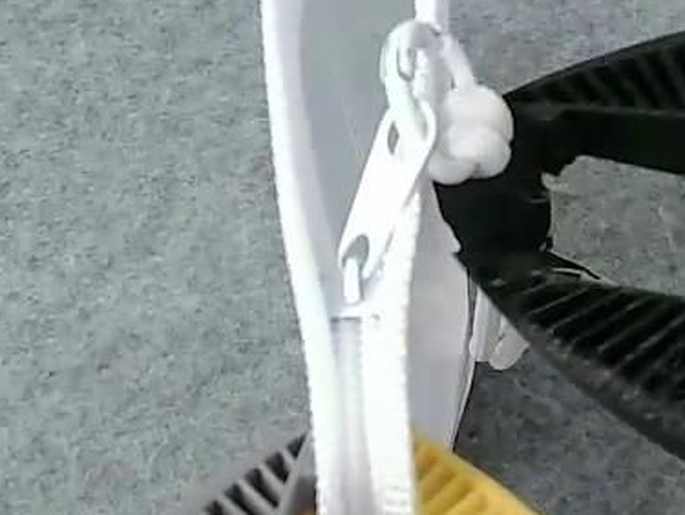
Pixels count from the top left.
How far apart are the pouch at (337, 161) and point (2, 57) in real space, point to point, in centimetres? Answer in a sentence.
Going straight from the pouch at (337, 161) to point (2, 57) covers 32.9 centimeters.
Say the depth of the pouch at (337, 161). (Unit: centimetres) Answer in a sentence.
The camera is separated from the pouch at (337, 161) by 12.9 centimeters.
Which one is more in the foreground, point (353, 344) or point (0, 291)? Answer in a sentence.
Comparing point (353, 344) with point (0, 291), the nearer to the camera is point (353, 344).
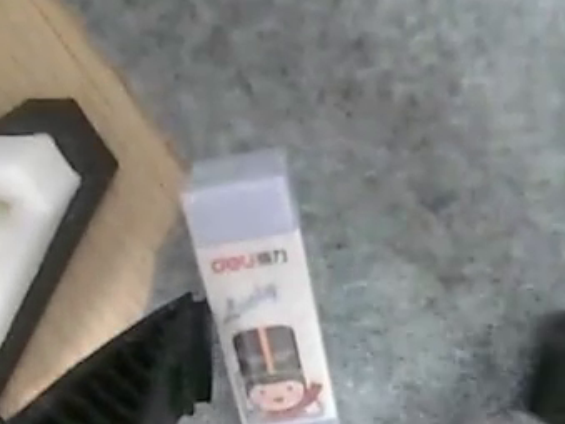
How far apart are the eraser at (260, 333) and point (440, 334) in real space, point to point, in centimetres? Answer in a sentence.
Going straight from the eraser at (260, 333) to point (440, 334) covers 3.1 centimeters.
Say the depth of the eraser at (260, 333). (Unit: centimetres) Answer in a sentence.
The camera is separated from the eraser at (260, 333) by 12.8 centimeters.
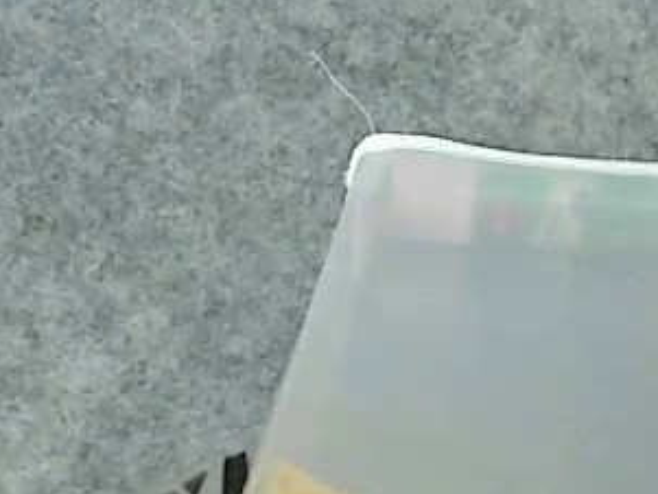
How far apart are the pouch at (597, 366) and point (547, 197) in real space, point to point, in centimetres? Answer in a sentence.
Going straight from the pouch at (597, 366) to point (547, 197) covers 3.7 centimeters.
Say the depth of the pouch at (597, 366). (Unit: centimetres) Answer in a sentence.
The camera is separated from the pouch at (597, 366) by 20.8 centimeters.
